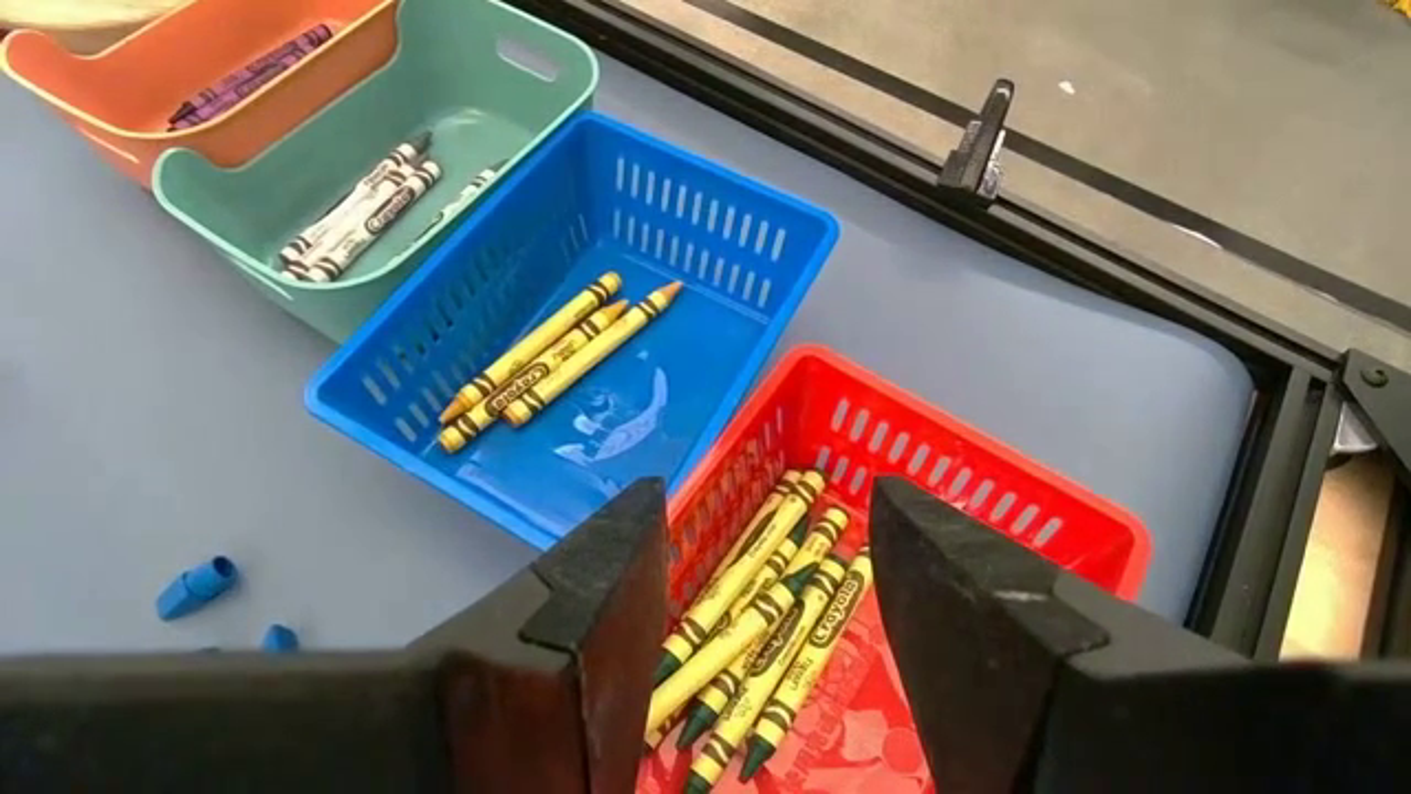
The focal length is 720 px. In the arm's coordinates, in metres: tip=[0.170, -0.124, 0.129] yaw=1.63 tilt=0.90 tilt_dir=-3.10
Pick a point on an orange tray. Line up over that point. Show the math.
Orange tray: at (120, 89)
Where the gripper would land: (725, 664)
Offset right in the image ≈ -0.264 m
Offset up in the image ≈ 0.233 m
Image right, in the arm's axes = (cos(yaw), sin(yaw)) = (cos(1.63), sin(1.63)) = (-0.059, 0.998)
Image up, in the arm's axes = (-sin(yaw), cos(yaw)) = (-0.998, -0.059)
Move = offset right × image right + offset up × image up = -0.264 × (-0.059, 0.998) + 0.233 × (-0.998, -0.059) = (-0.217, -0.277) m
Target = tip + move = (0.170, -0.124) + (-0.217, -0.277) = (-0.047, -0.401) m
Length of the move = √((-0.217)² + (-0.277)²) = 0.352 m
Lined up already (within 0.02 m)? 0.352 ≥ 0.02, so no
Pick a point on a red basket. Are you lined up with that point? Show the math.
Red basket: at (825, 420)
Where the gripper would land: (725, 664)
Offset right in the image ≈ 0.032 m
Offset up in the image ≈ 0.074 m
Image right, in the arm's axes = (cos(yaw), sin(yaw)) = (cos(1.63), sin(1.63)) = (-0.059, 0.998)
Image up, in the arm's axes = (-sin(yaw), cos(yaw)) = (-0.998, -0.059)
Move = offset right × image right + offset up × image up = 0.032 × (-0.059, 0.998) + 0.074 × (-0.998, -0.059) = (-0.076, 0.028) m
Target = tip + move = (0.170, -0.124) + (-0.076, 0.028) = (0.094, -0.096) m
Length of the move = √((-0.076)² + 0.028²) = 0.081 m
Lined up (within 0.02 m)? 0.081 ≥ 0.02, so no
